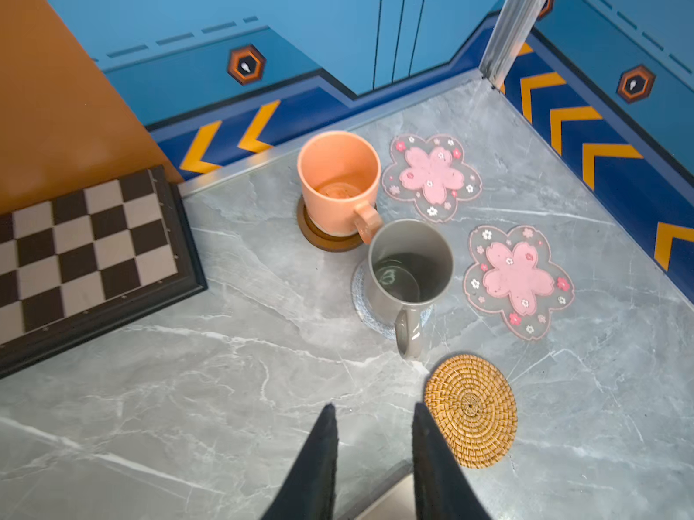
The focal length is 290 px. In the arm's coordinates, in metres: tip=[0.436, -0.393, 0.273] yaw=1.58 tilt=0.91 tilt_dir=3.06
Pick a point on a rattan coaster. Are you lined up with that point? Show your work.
Rattan coaster: at (468, 398)
Where the gripper would land if lowered vertically: (347, 407)
Error right in the picture ≈ 0.137 m
Error up in the picture ≈ 0.006 m
Picture right, in the arm's axes = (cos(yaw), sin(yaw)) = (cos(1.58), sin(1.58)) = (-0.009, 1.000)
Picture up, in the arm's axes = (-sin(yaw), cos(yaw)) = (-1.000, -0.009)
Move = error right · picture right + error up · picture up = 0.137 · (-0.009, 1.000) + 0.006 · (-1.000, -0.009) = (-0.007, 0.137) m
New position = tip + move = (0.436, -0.393) + (-0.007, 0.137) = (0.429, -0.256) m
Distance to move = √((-0.007)² + 0.137²) = 0.137 m
Lined up (within 0.02 m)? 0.137 ≥ 0.02, so no
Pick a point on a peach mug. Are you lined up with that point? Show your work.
Peach mug: at (340, 172)
Where the gripper would land if lowered vertically: (347, 407)
Error right in the picture ≈ -0.019 m
Error up in the picture ≈ 0.257 m
Picture right, in the arm's axes = (cos(yaw), sin(yaw)) = (cos(1.58), sin(1.58)) = (-0.009, 1.000)
Picture up, in the arm's axes = (-sin(yaw), cos(yaw)) = (-1.000, -0.009)
Move = error right · picture right + error up · picture up = -0.019 · (-0.009, 1.000) + 0.257 · (-1.000, -0.009) = (-0.257, -0.021) m
New position = tip + move = (0.436, -0.393) + (-0.257, -0.021) = (0.179, -0.414) m
Distance to move = √((-0.257)² + (-0.021)²) = 0.258 m
Lined up (within 0.02 m)? 0.258 ≥ 0.02, so no
